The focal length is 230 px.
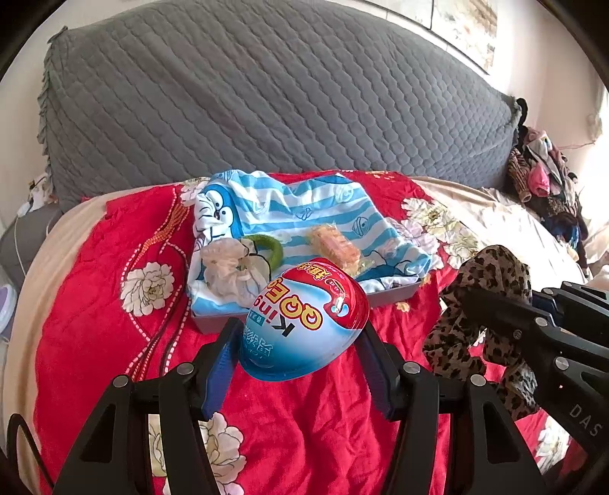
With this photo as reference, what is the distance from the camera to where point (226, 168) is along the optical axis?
575mm

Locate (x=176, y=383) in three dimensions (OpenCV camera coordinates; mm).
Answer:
(-43, 43, 66)

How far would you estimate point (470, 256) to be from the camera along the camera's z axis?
15.08 inches

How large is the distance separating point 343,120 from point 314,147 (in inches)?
4.91

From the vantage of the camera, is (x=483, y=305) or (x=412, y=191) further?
(x=412, y=191)

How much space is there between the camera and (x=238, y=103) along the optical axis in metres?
0.481

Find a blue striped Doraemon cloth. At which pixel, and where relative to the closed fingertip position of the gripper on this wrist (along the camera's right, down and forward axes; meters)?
[305, 207], offset (0.007, -0.128, 0.270)

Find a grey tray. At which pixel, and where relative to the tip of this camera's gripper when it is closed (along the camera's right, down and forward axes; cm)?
(396,295), offset (13.1, 1.3, 17.1)

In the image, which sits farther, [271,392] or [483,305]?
[271,392]

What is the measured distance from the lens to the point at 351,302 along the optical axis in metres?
0.101

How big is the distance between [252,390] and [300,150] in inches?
23.35

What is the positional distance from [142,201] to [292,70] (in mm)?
488

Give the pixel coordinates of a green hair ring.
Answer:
[272, 248]

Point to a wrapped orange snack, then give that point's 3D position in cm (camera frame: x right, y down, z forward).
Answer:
[335,248], at (4.4, -1.7, 29.8)

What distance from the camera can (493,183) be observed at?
0.952m

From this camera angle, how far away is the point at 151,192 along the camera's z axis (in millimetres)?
429

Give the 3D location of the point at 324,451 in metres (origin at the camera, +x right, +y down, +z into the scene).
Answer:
(0.023, 0.186, 0.174)

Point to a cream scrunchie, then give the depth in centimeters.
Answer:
[228,267], 24.0 centimeters

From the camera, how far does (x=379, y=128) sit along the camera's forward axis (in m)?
0.630

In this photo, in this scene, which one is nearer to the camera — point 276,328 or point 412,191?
point 276,328

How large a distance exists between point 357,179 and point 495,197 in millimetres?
901

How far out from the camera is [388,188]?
53.7 cm
